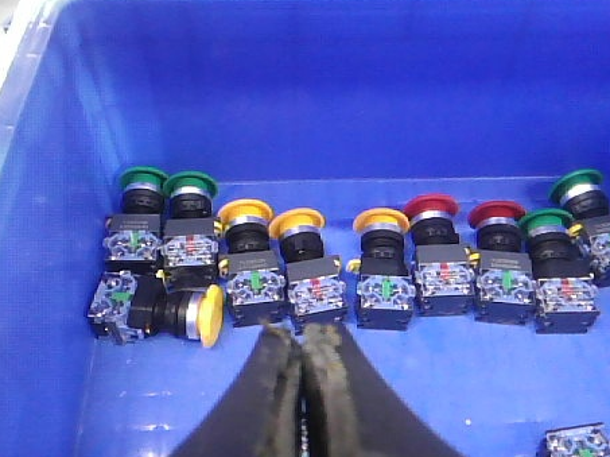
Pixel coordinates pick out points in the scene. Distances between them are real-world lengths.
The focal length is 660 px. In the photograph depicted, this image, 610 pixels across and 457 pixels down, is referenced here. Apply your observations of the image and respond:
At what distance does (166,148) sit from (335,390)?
1.293 feet

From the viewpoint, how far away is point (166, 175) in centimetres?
45.6

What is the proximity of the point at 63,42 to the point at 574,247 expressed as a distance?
1.112ft

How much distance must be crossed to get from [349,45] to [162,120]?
5.27 inches

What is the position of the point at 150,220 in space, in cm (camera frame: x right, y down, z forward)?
(-10.1, -0.5, 43.3)

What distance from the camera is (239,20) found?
1.268ft

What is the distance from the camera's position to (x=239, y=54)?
0.404 m

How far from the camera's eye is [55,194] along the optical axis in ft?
1.156

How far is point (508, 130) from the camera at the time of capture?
46.7 cm

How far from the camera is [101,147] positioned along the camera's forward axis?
0.432 m

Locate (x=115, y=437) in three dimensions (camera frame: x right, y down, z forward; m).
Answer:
(-0.106, 0.116, 0.373)

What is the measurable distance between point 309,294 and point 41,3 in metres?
0.226

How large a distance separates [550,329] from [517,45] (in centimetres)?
17.8

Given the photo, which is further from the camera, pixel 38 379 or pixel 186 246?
pixel 186 246

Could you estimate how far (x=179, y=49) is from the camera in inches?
15.74

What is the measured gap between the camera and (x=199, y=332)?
0.396 m

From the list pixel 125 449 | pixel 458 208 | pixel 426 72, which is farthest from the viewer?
pixel 458 208

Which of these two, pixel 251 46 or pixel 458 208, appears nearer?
pixel 251 46

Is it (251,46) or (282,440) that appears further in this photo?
(251,46)

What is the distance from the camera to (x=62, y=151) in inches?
14.40

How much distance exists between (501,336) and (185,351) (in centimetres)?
20.0

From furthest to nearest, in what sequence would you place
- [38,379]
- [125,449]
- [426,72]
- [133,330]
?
[426,72], [133,330], [125,449], [38,379]

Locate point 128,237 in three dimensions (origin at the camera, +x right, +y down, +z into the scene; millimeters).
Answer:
(-113, 6, 425)
